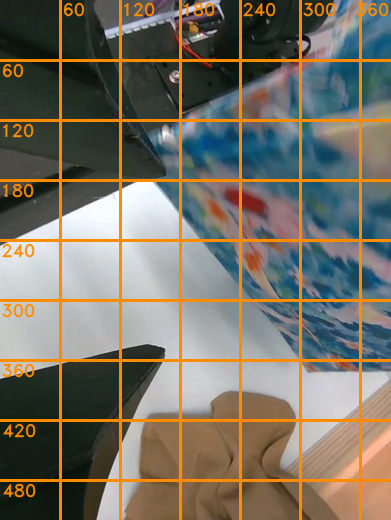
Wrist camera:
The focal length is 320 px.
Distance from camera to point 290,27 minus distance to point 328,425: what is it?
-9.2 cm

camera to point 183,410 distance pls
34.3 cm

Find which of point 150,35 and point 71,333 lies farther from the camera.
point 150,35

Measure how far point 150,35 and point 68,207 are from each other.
23.0 cm

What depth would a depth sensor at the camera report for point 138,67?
36.7 cm

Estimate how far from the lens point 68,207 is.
33.7 cm

